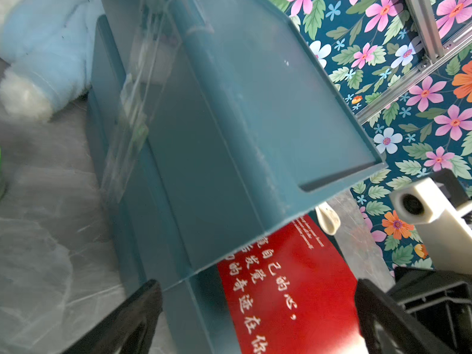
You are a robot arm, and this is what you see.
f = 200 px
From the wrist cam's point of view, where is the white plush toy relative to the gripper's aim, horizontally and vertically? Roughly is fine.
left by 9 inches, then up by 5 inches
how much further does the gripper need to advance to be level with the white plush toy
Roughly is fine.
7 inches
